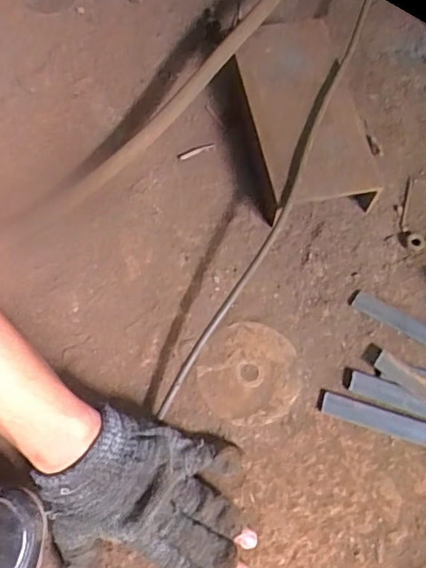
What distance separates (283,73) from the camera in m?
0.567

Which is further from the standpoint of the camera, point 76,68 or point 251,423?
point 76,68

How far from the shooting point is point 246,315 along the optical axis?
49.4cm

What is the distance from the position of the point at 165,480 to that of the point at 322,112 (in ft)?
1.229

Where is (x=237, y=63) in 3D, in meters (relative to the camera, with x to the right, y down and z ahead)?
(0.026, -0.230, 0.570)

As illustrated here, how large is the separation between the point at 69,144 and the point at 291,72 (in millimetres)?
244

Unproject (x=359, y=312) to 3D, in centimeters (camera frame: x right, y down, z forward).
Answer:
(13.8, 2.7, 50.1)

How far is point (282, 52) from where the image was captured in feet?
1.897

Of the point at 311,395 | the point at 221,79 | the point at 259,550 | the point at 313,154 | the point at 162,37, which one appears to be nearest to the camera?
the point at 259,550

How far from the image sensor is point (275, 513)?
16.85 inches

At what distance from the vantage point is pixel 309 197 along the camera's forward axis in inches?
19.34

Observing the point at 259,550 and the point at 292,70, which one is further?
the point at 292,70

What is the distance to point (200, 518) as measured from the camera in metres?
0.402

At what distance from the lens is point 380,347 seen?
1.597ft

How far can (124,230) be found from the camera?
52.8 centimetres

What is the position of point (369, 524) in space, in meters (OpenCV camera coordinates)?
(0.127, 0.196, 0.428)

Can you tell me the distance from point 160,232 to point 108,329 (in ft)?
0.360

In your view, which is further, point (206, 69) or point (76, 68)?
point (76, 68)

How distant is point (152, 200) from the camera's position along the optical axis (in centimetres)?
54.4

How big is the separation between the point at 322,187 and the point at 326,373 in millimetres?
169

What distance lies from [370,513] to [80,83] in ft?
1.710

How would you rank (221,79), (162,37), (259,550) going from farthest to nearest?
(162,37)
(221,79)
(259,550)

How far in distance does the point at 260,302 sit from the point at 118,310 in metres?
0.132
